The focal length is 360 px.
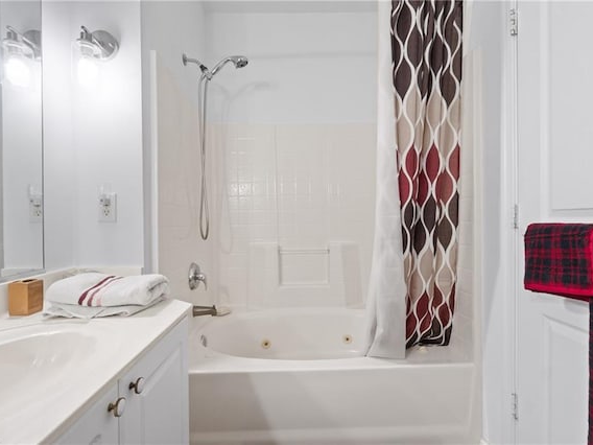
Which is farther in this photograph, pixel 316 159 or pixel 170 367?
pixel 316 159

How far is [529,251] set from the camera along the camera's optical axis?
3.59 feet

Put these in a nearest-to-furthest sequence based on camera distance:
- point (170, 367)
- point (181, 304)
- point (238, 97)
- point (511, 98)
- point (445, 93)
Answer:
point (170, 367)
point (181, 304)
point (511, 98)
point (445, 93)
point (238, 97)

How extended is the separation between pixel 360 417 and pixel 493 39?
1.58 meters

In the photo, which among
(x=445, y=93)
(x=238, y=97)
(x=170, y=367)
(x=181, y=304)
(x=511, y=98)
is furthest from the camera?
(x=238, y=97)

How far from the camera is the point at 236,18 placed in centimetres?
241

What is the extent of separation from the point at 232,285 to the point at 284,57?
1586 mm

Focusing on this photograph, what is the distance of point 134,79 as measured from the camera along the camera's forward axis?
4.46 feet

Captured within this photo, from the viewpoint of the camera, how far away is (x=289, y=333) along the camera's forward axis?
2.28 metres

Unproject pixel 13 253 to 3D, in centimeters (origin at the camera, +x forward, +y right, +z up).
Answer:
(107, -85, -9)

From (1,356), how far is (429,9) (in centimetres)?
183

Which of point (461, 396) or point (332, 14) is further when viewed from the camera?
point (332, 14)

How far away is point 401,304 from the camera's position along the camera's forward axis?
1.47m

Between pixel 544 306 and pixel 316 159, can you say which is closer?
pixel 544 306

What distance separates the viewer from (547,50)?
3.75ft

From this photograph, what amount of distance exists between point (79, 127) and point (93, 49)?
0.95 feet

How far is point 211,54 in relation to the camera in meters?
2.42

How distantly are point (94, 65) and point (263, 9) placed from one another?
4.72 ft

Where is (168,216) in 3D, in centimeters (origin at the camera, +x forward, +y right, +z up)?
(161, -58, 3)

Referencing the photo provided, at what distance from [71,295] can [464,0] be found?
1.84 m

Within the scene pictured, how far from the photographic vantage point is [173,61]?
175 cm

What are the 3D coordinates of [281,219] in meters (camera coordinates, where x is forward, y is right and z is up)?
(2.40, -0.10, 0.02)

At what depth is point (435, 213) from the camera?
1538 mm
